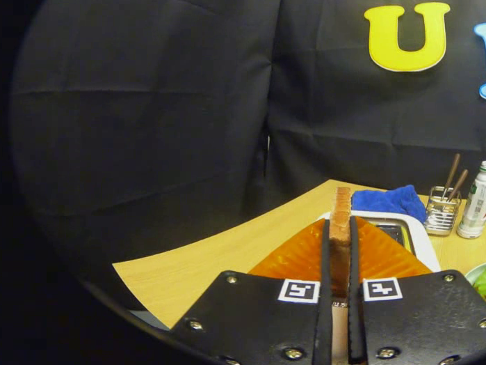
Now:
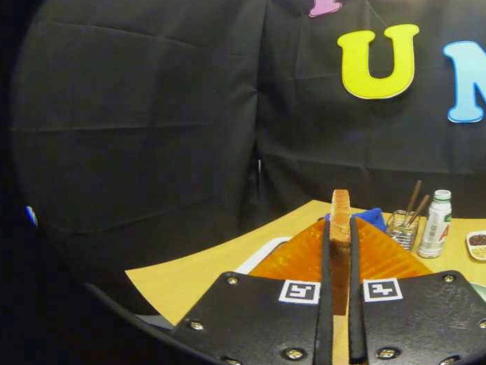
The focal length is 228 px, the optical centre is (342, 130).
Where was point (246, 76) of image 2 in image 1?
[260, 47]
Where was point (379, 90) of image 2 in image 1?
[409, 63]
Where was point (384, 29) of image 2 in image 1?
[414, 5]
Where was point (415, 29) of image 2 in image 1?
[446, 7]
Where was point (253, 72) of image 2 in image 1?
[268, 44]
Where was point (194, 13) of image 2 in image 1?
out of view
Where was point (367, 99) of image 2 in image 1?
[395, 72]
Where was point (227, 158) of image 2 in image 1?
[235, 133]
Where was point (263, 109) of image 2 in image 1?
[277, 81]
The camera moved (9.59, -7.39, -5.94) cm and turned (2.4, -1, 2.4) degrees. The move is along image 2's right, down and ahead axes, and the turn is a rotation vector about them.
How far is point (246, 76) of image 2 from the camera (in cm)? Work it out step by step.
Match in image 1: (260, 47)
Lens distortion: too large to triangulate
Depth ≈ 98.5 cm
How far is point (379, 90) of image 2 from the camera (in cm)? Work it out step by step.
Match in image 1: (409, 63)
Lens distortion: too large to triangulate
Depth ≈ 77.4 cm
